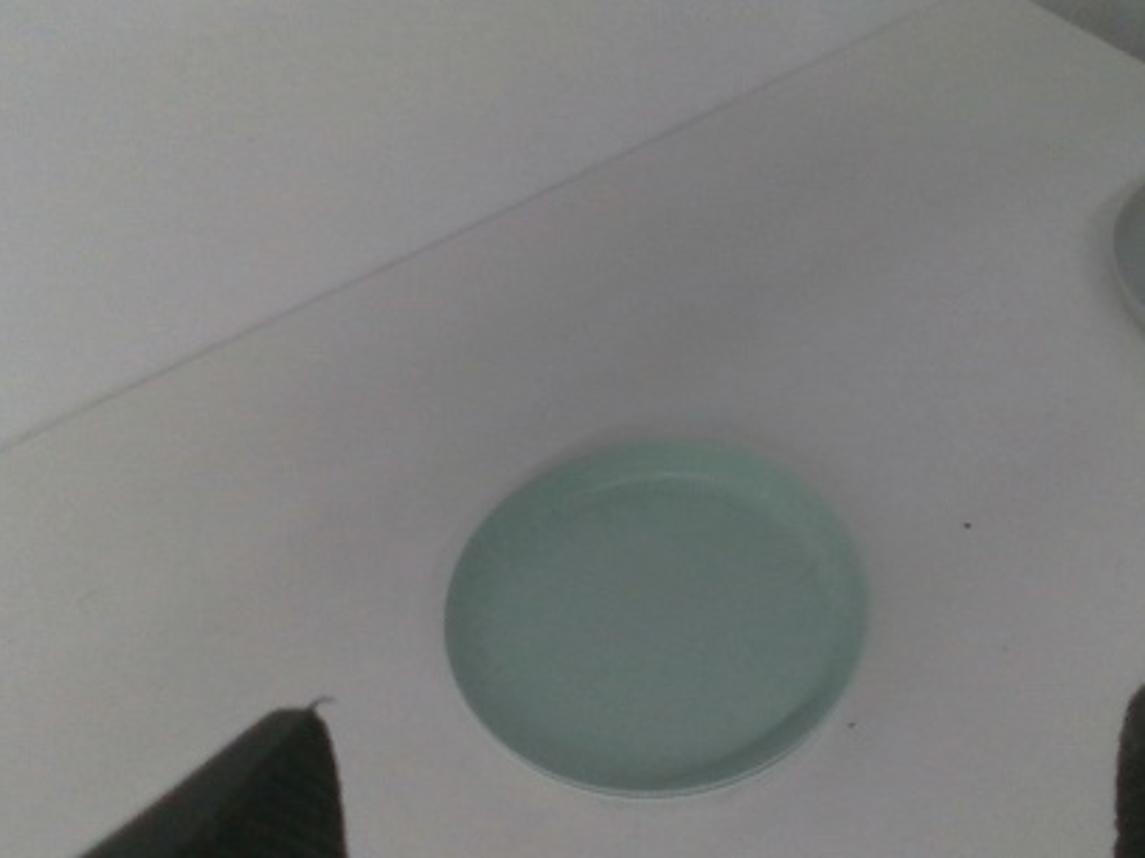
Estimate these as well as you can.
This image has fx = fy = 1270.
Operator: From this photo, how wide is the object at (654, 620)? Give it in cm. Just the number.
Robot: 18.5
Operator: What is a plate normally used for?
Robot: It is normally used for serving and eating food.
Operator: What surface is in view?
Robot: It is a plain, pale surface with a thin straight seam or edge line running across it.
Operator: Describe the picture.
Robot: A round, shallow, pale green dish sits on a whitish surface, with dark gripper tips at the bottom corners and part of another round object at the right edge.
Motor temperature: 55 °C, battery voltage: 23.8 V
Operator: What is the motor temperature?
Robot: 55 °C
